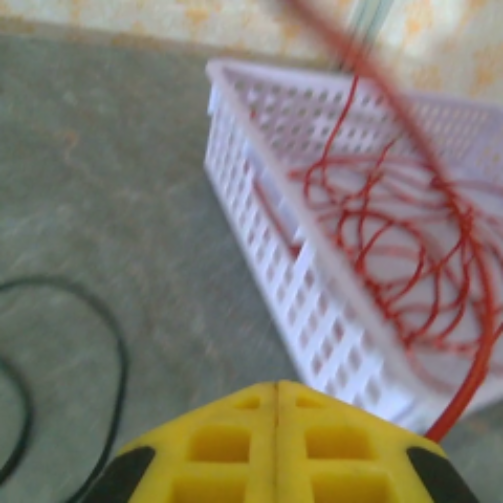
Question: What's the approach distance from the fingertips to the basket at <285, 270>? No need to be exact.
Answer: Approximately 12 cm.

